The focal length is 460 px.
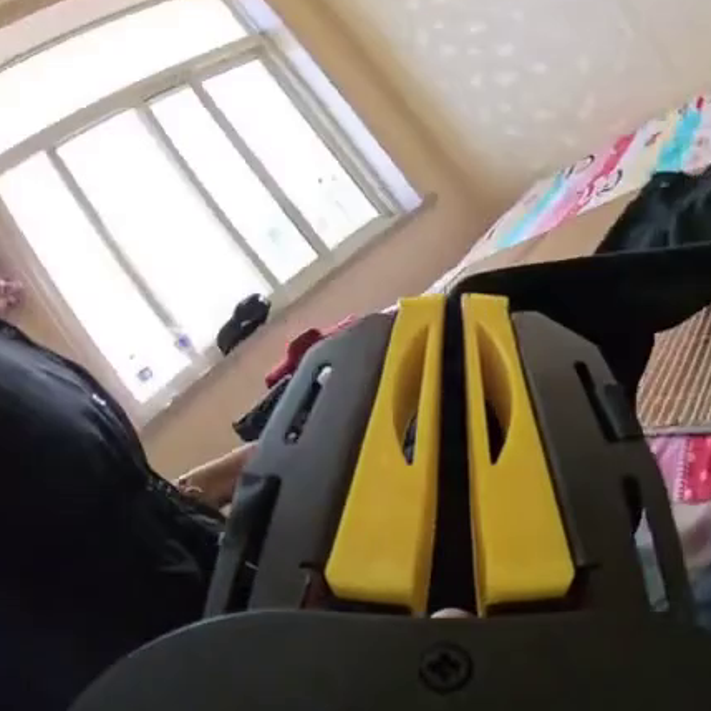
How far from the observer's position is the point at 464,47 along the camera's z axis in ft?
6.05

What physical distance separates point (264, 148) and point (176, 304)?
0.95m

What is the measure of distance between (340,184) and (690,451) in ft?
7.90

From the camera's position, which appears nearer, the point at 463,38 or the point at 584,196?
the point at 584,196

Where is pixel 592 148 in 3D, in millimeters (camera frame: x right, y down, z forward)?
(1038, -920, 1739)

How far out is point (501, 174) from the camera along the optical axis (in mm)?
2237

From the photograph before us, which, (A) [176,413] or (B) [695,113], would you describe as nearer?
(B) [695,113]

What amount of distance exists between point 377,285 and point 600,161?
1.17 metres

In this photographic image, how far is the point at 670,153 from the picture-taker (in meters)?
1.04

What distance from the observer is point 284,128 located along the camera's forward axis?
7.838ft

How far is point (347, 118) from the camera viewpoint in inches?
92.95

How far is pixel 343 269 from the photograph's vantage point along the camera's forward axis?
7.198 ft

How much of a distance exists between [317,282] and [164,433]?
95.0 centimetres

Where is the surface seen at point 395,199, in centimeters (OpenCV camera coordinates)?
(20.9, -87.4, 250.7)

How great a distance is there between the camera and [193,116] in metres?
2.18

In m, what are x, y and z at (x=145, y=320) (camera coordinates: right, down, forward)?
(-0.955, -0.138, 2.009)

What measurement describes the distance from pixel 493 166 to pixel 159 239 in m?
1.73

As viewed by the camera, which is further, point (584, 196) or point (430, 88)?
point (430, 88)

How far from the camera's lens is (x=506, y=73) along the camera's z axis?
70.70 inches

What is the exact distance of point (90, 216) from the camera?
6.362 feet

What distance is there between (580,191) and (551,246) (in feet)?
1.46
